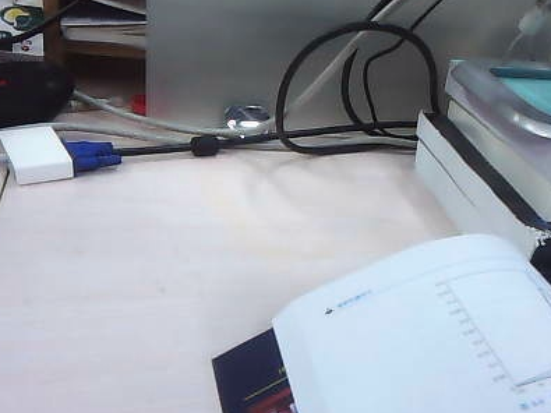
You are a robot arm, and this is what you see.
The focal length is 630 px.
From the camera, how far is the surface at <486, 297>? 28.1 cm.
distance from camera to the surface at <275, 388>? 28.9 cm.
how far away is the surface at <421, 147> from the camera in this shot 54.0 cm.
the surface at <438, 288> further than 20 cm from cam Yes.
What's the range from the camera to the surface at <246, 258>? 40.6 cm.
